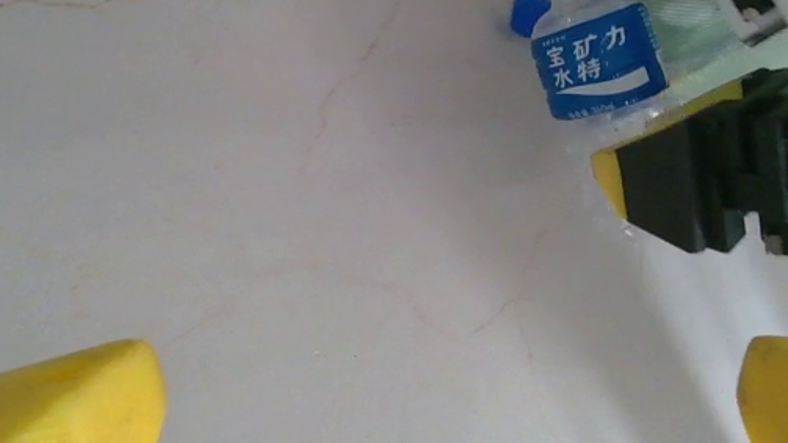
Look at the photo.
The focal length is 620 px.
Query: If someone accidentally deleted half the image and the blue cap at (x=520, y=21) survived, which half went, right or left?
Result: Left.
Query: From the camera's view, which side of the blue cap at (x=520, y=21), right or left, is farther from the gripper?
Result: Right.
